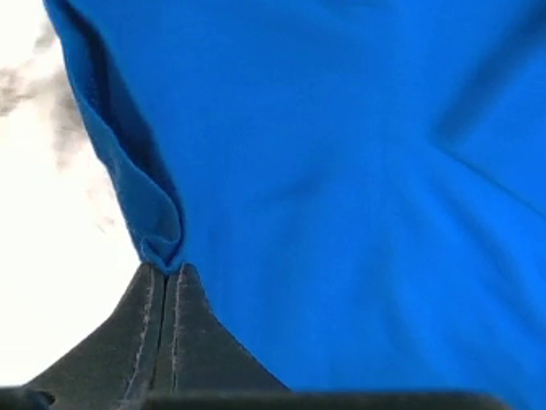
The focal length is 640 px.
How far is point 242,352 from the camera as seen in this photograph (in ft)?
0.307

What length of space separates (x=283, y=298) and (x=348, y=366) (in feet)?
0.160

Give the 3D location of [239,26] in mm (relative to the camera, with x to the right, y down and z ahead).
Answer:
(-12, -63, 227)

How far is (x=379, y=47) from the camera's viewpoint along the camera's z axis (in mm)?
243

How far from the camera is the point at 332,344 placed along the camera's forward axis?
284 millimetres

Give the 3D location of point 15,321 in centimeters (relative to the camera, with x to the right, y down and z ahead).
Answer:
(-10.1, 4.6, 24.1)

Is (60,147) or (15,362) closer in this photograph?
(60,147)

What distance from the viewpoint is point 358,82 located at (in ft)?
0.809

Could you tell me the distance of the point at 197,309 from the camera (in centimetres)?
11.2

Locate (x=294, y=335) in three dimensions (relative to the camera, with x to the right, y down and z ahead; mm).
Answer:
(9, 56, 276)

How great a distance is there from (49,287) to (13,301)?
0.59 inches

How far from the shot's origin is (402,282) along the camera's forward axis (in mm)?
285

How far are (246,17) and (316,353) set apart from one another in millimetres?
146

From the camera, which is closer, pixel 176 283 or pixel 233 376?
pixel 233 376

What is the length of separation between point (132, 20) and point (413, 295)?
0.549 feet

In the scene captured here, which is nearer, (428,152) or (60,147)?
(60,147)

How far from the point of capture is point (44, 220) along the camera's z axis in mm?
231

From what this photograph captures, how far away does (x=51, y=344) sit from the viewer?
249mm

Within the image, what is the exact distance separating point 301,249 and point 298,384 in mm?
64

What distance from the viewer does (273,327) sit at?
0.891 ft

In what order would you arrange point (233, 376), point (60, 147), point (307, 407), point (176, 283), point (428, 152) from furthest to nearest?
point (428, 152) > point (60, 147) > point (176, 283) > point (233, 376) > point (307, 407)

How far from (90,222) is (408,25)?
0.461ft

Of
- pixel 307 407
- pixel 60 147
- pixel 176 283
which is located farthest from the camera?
pixel 60 147
